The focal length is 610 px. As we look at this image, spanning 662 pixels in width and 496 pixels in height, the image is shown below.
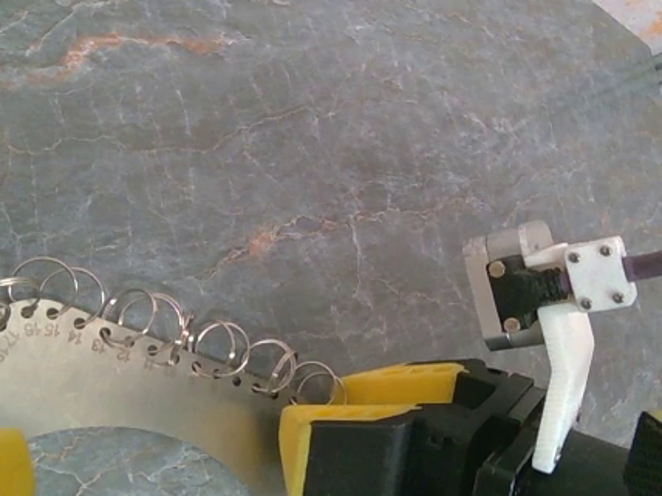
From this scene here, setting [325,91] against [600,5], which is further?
[600,5]

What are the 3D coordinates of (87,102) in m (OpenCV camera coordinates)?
(-0.100, -0.060, 0.244)

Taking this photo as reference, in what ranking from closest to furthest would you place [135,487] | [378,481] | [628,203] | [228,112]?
[378,481], [135,487], [228,112], [628,203]

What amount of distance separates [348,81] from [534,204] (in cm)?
18.8

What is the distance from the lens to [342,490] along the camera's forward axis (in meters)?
0.209

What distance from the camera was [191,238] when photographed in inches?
10.32

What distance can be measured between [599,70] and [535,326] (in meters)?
0.498

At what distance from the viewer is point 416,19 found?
1.359 ft

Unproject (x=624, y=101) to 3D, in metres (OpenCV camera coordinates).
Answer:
(0.303, -0.152, 0.625)

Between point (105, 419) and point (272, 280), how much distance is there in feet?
0.316

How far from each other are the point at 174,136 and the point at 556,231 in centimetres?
31.6

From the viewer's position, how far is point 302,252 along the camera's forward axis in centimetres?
30.1

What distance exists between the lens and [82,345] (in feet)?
0.729

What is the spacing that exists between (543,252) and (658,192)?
0.516 metres

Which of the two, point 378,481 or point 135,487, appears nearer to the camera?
point 378,481

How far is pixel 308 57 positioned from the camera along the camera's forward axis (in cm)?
33.6

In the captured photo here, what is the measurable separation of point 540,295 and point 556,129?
0.364 m

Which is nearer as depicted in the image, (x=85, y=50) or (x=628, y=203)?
(x=85, y=50)

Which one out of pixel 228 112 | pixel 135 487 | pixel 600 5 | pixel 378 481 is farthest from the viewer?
pixel 600 5

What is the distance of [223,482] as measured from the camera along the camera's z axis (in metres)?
0.247

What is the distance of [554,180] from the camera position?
48.6 centimetres

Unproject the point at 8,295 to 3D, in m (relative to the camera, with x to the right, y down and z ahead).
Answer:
(-0.113, 0.017, 0.210)

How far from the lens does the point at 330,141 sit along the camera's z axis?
0.332 meters
